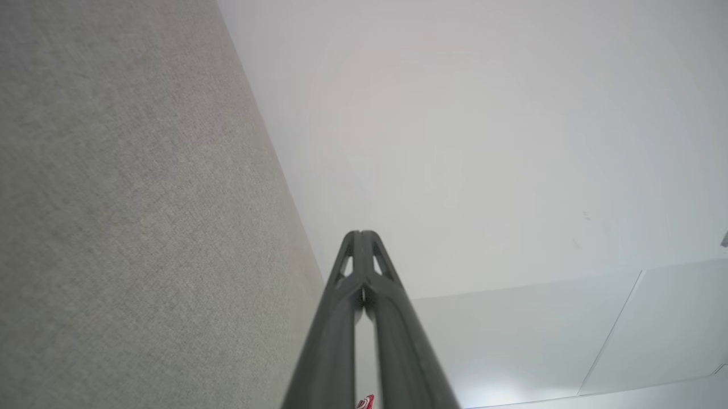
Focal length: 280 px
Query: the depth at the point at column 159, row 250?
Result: 177 millimeters
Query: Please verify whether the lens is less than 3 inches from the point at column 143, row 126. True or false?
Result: false
